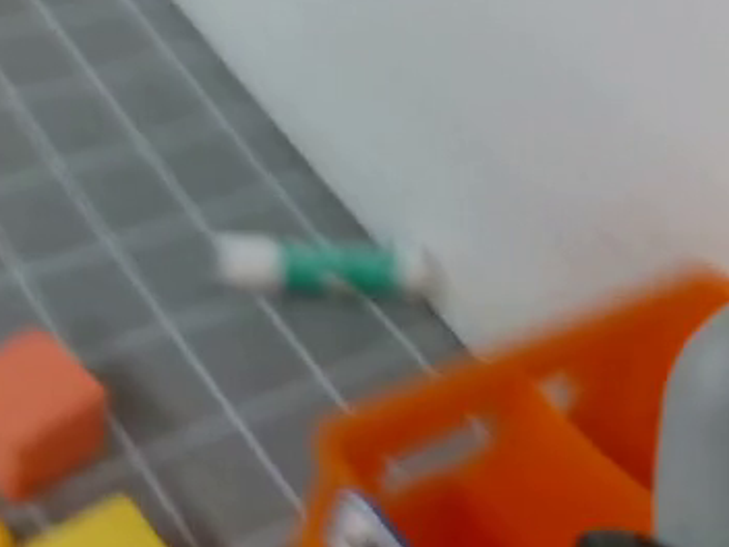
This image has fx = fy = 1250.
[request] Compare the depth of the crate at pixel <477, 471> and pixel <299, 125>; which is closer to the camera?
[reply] crate at pixel <477, 471>
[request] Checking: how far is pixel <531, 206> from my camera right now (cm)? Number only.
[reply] 47.4
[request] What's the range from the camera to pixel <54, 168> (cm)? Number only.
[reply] 53.9
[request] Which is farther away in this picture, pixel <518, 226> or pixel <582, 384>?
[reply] pixel <518, 226>
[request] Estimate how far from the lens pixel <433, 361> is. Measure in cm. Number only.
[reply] 51.1
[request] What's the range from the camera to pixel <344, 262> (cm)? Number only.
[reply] 51.9
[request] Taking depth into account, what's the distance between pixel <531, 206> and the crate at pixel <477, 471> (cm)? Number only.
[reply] 13.2
